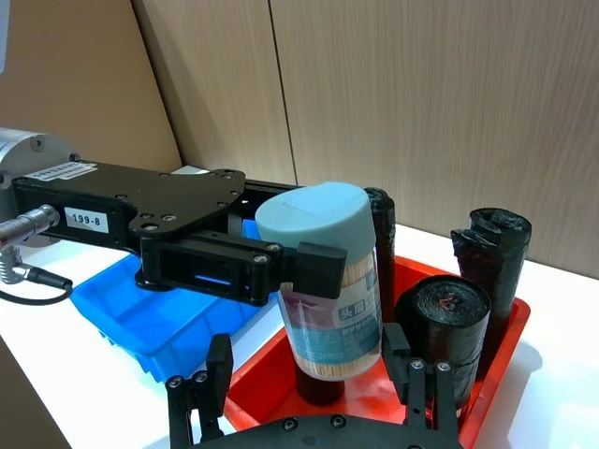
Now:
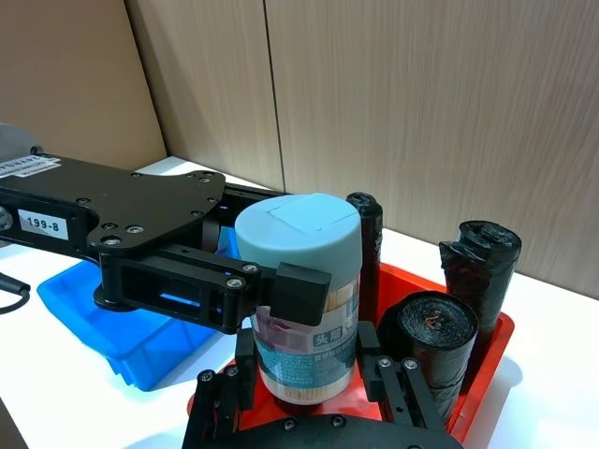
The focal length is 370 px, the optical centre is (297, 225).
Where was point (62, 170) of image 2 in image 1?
[99, 173]
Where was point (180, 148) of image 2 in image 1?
[194, 156]
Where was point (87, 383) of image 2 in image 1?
[119, 381]
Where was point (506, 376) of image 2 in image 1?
[525, 361]
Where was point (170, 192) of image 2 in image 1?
[197, 188]
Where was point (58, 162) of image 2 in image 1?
[95, 166]
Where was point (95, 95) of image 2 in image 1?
[112, 110]
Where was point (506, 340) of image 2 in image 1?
[523, 324]
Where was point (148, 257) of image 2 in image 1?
[183, 240]
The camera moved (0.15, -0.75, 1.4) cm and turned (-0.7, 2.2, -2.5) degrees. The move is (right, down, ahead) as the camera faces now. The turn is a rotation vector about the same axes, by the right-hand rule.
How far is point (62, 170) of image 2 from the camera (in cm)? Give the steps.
Same point in image 1: (99, 173)
Lens distortion: small
Corrected for the turn = (99, 173) rotated by (0.7, -2.2, 2.5) degrees = (83, 158)
Shift in x = 83 - 62 = 21 px
Pixels from centre = 83 - 297 = -214 px
Depth = (focal length × move right - pixels from centre × move ahead) / shift = (370 × 0.15 - (-214) × 1.4) / 21 = (55.5 - (-299.6)) / 21 = 355.1 / 21 = 16.9 cm
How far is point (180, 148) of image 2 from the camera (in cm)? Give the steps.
Same point in image 1: (194, 156)
Lens distortion: small
Corrected for the turn = (194, 156) rotated by (0.7, -2.2, 2.5) degrees = (182, 146)
Shift in x = 182 - 180 = 2 px, too small to triangulate
Depth ≈ 89.7 cm
